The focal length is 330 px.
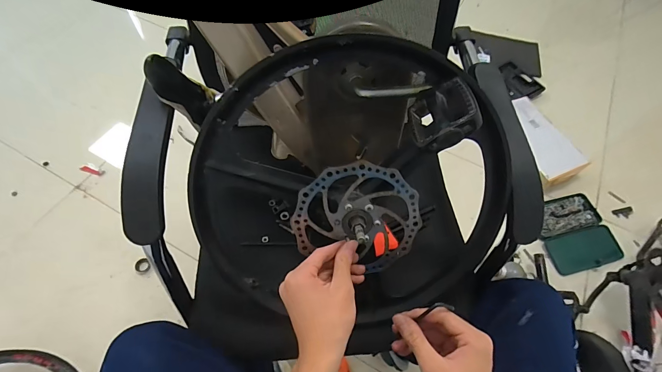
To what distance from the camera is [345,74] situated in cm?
41.8

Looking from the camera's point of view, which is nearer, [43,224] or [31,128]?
[43,224]

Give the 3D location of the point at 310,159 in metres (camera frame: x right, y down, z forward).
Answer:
(-0.031, -0.041, 0.507)

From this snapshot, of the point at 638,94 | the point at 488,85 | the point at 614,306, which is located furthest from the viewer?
the point at 638,94

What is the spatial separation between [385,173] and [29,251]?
120.1cm

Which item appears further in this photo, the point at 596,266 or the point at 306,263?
the point at 596,266

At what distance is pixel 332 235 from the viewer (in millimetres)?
402

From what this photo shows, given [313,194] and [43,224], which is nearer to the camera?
[313,194]

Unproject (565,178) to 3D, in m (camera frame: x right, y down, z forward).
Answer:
(0.802, -0.026, 1.137)

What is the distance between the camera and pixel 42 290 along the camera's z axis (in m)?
0.897

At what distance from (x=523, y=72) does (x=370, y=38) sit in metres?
1.367

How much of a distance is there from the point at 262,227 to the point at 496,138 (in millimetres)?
392

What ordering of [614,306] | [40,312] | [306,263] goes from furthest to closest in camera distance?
[614,306] → [40,312] → [306,263]

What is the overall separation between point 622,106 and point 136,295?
7.092 ft

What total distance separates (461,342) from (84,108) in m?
1.533

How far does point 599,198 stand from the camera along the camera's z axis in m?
1.182

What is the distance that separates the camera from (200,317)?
21.07 inches

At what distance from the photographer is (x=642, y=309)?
0.858 metres

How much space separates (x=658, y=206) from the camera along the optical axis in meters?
1.455

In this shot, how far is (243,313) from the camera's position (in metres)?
0.513

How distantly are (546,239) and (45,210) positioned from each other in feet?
5.431

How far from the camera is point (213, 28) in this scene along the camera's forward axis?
0.395m

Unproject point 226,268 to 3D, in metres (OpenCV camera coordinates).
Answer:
(-0.146, 0.115, 0.463)
